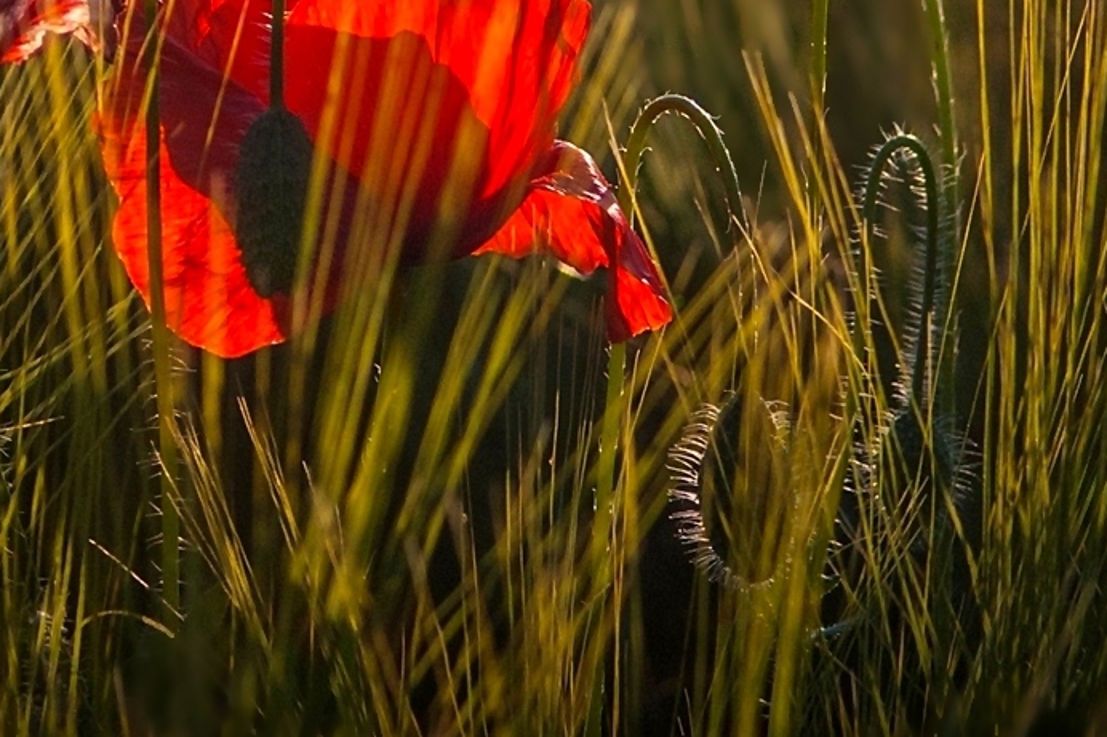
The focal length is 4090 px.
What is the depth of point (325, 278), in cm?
52.0
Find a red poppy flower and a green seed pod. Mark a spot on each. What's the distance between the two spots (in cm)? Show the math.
Red poppy flower: at (376, 119), depth ≈ 53.2 cm
Green seed pod: at (272, 199), depth ≈ 51.3 cm
Difference across the image ≈ 1.6 cm
Depth difference = 53.2 - 51.3 = 1.9 cm
Straight-line distance = sqrt(difference across the image^2 + depth difference^2) = sqrt(1.6^2 + 1.9^2) = 2.5 cm
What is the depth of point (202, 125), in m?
0.535
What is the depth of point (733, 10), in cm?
71.2
